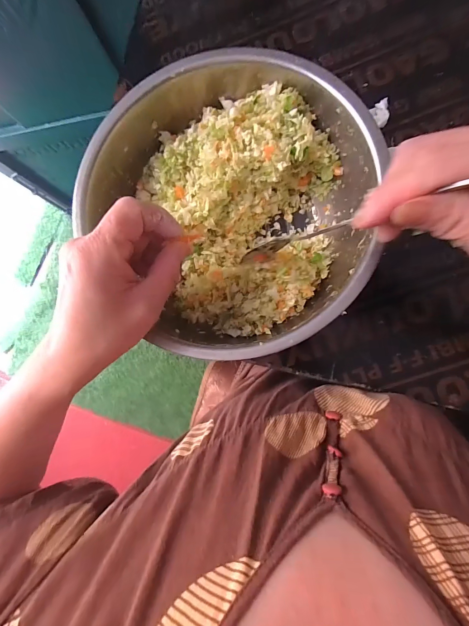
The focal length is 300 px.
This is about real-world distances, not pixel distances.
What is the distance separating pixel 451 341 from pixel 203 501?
0.861 ft

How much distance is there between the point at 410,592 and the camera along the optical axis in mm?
136

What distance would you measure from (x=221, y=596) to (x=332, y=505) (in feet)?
0.240

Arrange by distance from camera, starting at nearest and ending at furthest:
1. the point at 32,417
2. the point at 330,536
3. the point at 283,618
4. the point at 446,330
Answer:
the point at 283,618 < the point at 330,536 < the point at 32,417 < the point at 446,330

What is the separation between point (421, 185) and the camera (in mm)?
139

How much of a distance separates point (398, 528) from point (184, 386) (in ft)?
3.295

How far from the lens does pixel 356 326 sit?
0.967 ft

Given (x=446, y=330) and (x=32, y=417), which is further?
(x=446, y=330)

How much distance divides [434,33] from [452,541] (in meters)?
0.444

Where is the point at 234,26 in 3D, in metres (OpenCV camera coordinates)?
(0.000, -0.325, 0.343)

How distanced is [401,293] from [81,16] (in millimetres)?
699

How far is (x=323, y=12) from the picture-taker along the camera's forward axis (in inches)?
12.93

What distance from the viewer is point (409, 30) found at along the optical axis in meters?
0.317

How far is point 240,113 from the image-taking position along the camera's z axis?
0.259 meters

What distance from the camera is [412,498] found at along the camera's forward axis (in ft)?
0.573

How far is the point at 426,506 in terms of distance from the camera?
17.1 centimetres

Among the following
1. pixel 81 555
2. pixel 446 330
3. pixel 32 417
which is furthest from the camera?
pixel 446 330

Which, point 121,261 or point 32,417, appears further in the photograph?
point 32,417

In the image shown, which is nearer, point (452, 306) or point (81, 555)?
point (81, 555)

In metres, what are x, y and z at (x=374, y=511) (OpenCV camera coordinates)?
(0.078, 0.111, 0.169)

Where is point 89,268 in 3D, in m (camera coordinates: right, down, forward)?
(-0.082, -0.025, 0.170)

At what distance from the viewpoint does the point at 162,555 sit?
0.166 meters

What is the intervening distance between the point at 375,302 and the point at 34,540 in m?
0.331
